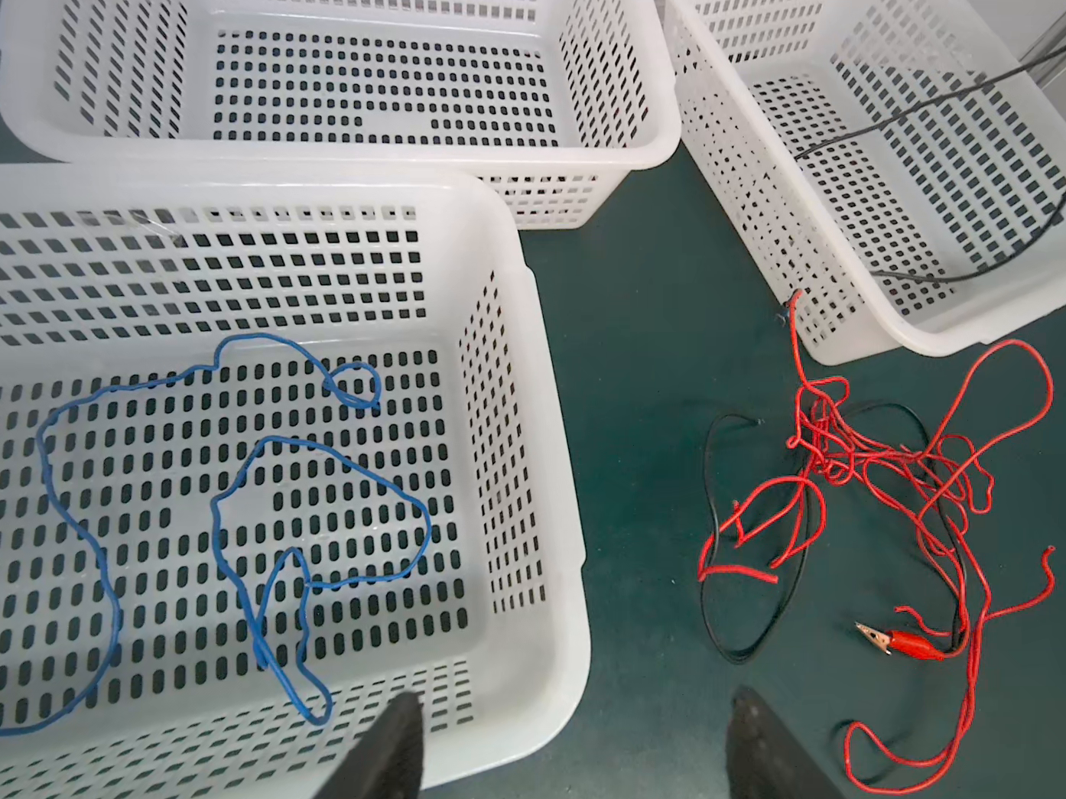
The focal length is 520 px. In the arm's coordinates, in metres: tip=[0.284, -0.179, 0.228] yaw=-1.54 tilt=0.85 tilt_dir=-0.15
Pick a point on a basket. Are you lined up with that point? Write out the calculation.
Basket: at (38, 281)
Where the gripper would land if lowered vertically: (502, 681)
Gap right in the picture ≈ -0.239 m
Gap up in the picture ≈ 0.176 m
Picture right, in the arm's axes = (cos(yaw), sin(yaw)) = (cos(-1.54), sin(-1.54)) = (0.031, -1.000)
Picture up, in the arm's axes = (-sin(yaw), cos(yaw)) = (1.000, 0.031)
Move = gap right × picture right + gap up × picture up = -0.239 × (0.031, -1.000) + 0.176 × (1.000, 0.031) = (0.169, 0.244) m
Target = tip + move = (0.284, -0.179) + (0.169, 0.244) = (0.453, 0.065) m
Distance to move = √(0.169² + 0.244²) = 0.297 m
Lined up (within 0.02 m)? 0.297 ≥ 0.02, so no
